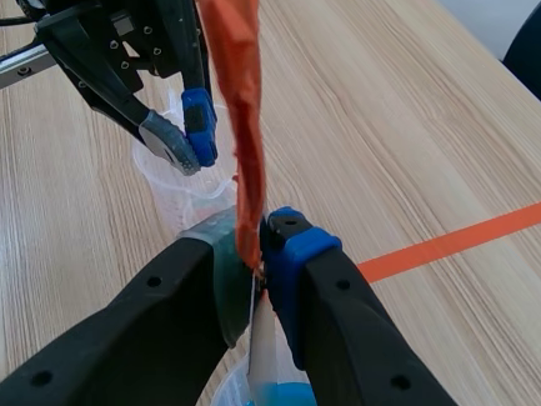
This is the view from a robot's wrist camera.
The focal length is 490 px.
distance from the surface at 489,200 to the surface at 389,24?
1: 513 millimeters
2: 297 millimeters
3: 884 millimeters
2
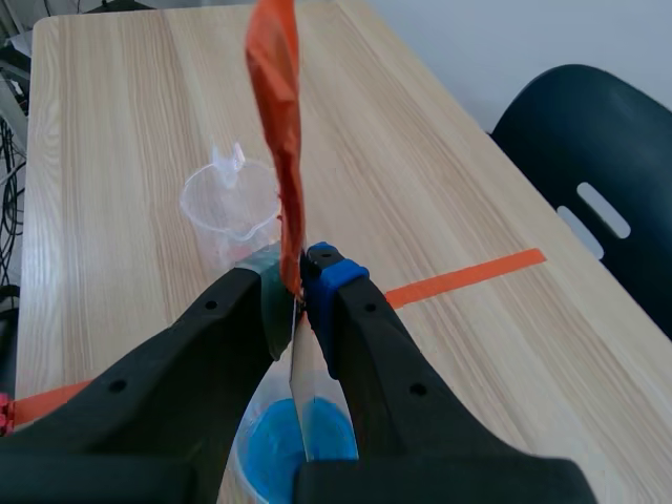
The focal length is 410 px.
distance from the surface at 486,212 to the surface at 612,126?
1: 272 millimeters
2: 127 millimeters
1
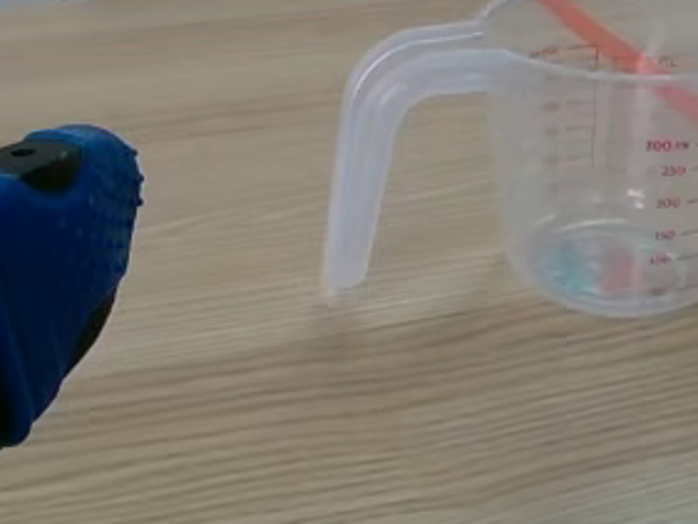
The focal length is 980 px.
distance from the empty cup near 632,145 to the surface at 550,510?
1: 48 millimeters
2: 98 millimeters
2
